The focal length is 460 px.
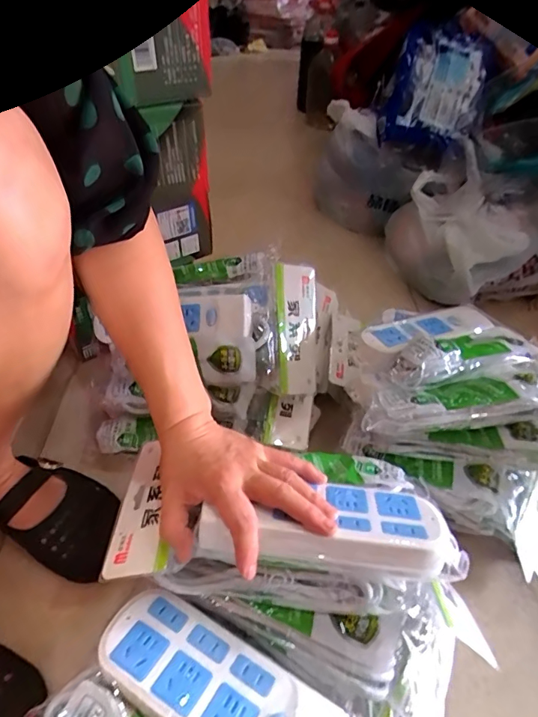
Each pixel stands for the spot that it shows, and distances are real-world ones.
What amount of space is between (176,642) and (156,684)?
31 millimetres

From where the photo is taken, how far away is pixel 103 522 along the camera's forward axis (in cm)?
51.5

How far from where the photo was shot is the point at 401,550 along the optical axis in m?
0.331

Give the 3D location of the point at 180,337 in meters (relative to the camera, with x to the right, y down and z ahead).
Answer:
(-0.079, -0.018, 0.409)

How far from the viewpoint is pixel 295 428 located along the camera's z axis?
56.1 centimetres

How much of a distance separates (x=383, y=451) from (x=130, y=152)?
1.222 ft

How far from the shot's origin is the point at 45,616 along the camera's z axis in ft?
1.538

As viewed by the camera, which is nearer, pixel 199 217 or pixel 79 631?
pixel 79 631

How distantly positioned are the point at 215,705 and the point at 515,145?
91.3cm

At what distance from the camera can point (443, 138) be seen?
2.673 feet

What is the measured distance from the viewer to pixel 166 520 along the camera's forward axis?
0.360 m

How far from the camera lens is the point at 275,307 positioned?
21.38 inches

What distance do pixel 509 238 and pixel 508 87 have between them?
10.87 inches

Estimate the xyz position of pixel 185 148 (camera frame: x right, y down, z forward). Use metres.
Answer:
(-0.111, -0.278, 0.604)

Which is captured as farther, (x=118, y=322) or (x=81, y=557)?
(x=81, y=557)

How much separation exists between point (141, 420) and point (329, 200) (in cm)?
71.6

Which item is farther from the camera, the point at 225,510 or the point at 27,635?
the point at 27,635

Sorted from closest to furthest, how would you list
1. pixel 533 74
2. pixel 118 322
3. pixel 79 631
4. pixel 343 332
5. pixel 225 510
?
1. pixel 225 510
2. pixel 118 322
3. pixel 79 631
4. pixel 343 332
5. pixel 533 74

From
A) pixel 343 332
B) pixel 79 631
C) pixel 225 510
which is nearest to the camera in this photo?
pixel 225 510

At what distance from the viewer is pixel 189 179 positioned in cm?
64.1

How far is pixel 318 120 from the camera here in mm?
1423

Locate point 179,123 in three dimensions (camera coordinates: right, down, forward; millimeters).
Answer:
(-115, -302, 584)

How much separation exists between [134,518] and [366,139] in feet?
2.792
